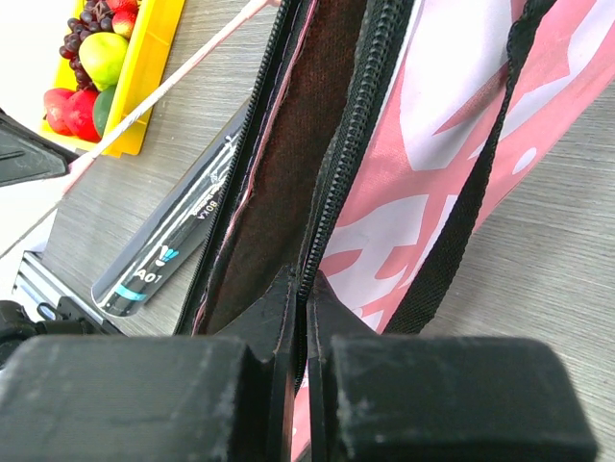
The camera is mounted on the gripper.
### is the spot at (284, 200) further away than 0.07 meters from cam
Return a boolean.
True

